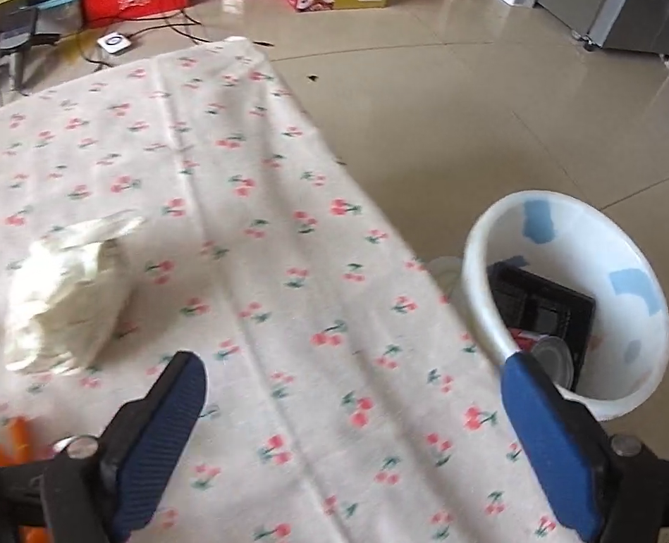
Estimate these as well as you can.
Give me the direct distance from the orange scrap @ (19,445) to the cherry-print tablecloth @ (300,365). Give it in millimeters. approximately 152 mm
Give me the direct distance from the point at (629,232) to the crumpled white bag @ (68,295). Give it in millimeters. approximately 942 mm
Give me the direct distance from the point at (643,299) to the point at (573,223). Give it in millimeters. approximately 93 mm
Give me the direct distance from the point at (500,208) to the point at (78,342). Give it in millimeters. approximately 284 mm
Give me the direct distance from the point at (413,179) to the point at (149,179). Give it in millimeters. approximately 545 mm
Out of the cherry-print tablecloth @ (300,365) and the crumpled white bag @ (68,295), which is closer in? the crumpled white bag
